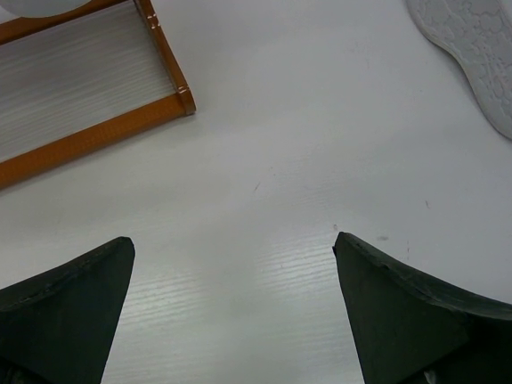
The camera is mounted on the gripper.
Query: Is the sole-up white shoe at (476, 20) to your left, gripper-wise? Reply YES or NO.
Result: NO
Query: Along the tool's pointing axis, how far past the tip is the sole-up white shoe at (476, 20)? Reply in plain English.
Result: The approach-axis offset between the TCP and the sole-up white shoe at (476, 20) is 263 mm.
